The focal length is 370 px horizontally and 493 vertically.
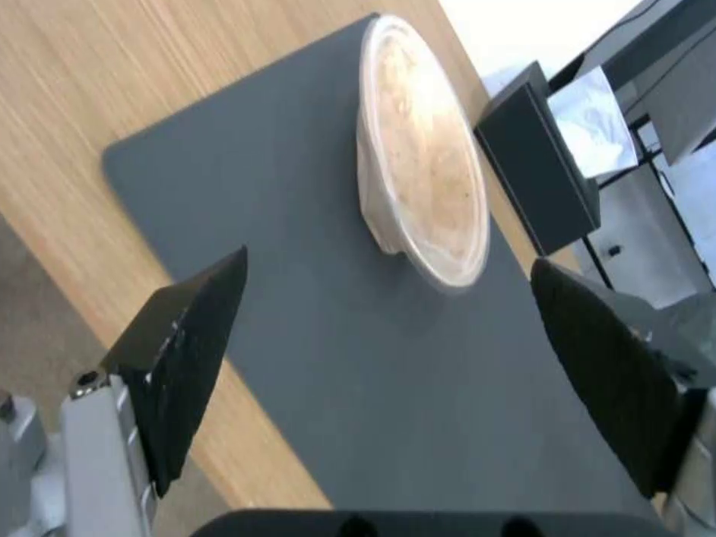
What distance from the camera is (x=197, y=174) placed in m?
0.24

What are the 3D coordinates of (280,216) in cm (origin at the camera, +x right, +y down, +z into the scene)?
(-5.9, -2.9, 28.1)

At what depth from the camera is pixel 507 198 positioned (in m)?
0.60

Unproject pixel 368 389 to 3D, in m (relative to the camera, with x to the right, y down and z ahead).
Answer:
(0.008, 0.071, 0.289)

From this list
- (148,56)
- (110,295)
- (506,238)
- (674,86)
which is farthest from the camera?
(674,86)

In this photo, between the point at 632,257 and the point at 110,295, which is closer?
the point at 110,295

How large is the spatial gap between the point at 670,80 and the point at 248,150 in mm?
1821

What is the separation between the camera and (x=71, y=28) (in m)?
0.22

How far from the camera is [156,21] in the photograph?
0.854 feet

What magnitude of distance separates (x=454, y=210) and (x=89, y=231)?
28.9 centimetres

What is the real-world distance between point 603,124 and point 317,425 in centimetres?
54.8

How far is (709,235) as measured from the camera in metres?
2.23

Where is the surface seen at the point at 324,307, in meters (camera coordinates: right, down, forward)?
(-0.026, 0.023, 0.284)

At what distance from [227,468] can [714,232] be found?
3013 millimetres

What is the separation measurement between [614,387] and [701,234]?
297.6 centimetres

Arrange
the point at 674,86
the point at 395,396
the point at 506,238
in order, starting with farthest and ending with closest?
the point at 674,86 → the point at 506,238 → the point at 395,396

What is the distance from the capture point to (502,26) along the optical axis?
634 millimetres

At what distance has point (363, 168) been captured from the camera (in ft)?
1.02

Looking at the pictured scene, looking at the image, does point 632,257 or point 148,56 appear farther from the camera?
point 632,257

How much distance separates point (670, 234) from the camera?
2373mm

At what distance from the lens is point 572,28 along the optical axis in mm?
594

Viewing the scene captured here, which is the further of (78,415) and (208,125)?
(208,125)

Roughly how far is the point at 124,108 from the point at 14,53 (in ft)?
0.17
